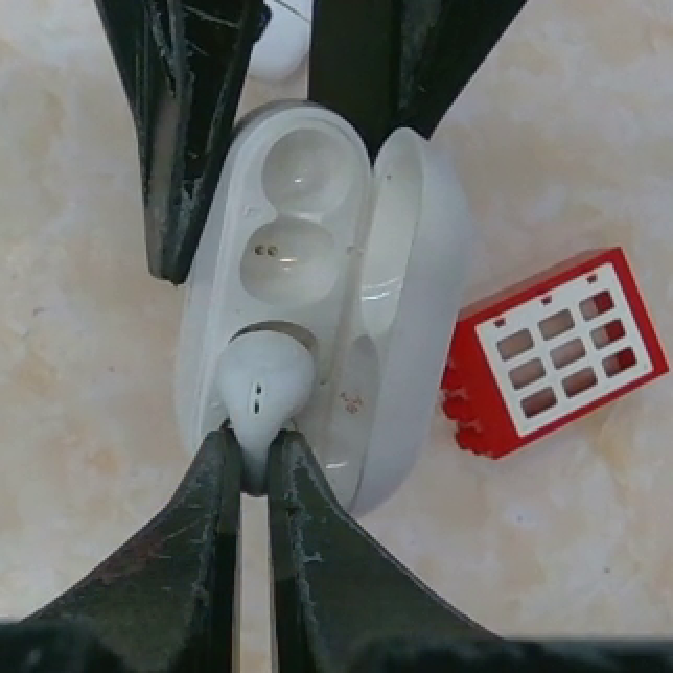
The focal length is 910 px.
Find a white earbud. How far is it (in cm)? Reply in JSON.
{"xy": [268, 362], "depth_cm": 14.1}
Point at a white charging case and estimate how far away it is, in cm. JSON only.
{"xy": [331, 264], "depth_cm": 14.6}
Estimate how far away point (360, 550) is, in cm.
9.6
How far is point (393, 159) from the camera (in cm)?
14.4
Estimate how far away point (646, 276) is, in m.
0.453
